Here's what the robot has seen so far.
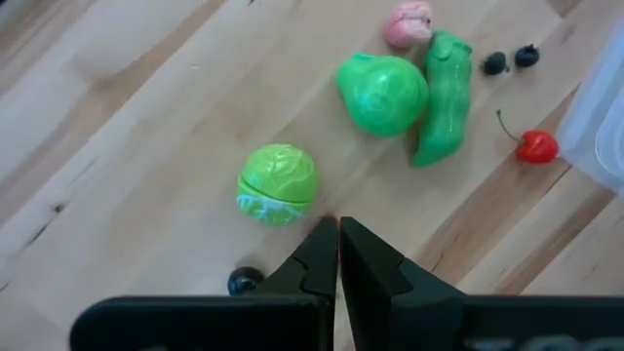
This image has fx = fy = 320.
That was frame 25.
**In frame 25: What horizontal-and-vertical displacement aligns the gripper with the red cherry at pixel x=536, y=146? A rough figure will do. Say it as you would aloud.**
Right one hundred forty-five millimetres and up two millimetres.

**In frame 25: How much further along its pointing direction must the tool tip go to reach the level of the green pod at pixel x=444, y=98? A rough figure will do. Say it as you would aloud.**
One hundred twelve millimetres.

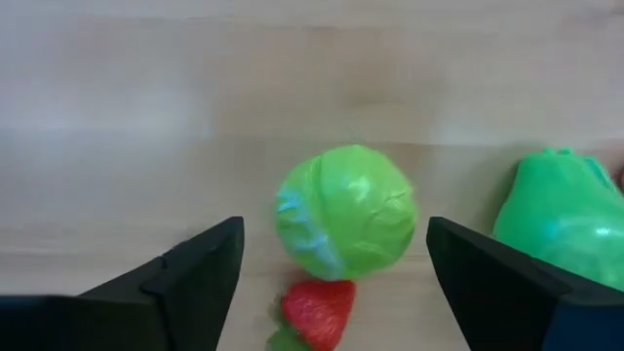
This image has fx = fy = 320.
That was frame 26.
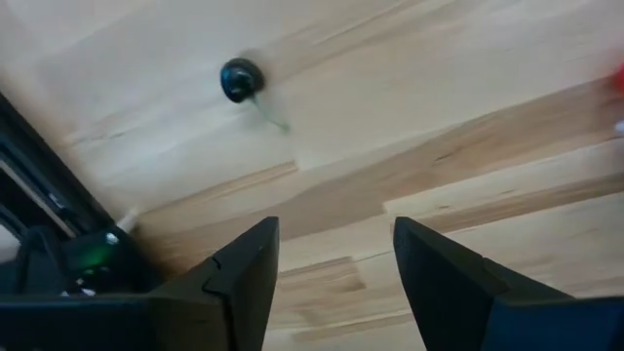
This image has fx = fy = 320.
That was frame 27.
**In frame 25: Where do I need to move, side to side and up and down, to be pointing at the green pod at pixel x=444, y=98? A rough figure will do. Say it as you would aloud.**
Right seventy-three millimetres and up thirty-five millimetres.

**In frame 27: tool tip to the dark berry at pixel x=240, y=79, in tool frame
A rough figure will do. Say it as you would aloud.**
Left fifty-three millimetres, up forty-seven millimetres and forward ninety-four millimetres.

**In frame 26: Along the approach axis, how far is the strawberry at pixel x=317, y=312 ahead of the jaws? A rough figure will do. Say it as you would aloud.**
Ten millimetres.

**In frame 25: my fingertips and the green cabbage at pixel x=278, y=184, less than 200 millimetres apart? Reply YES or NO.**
YES.

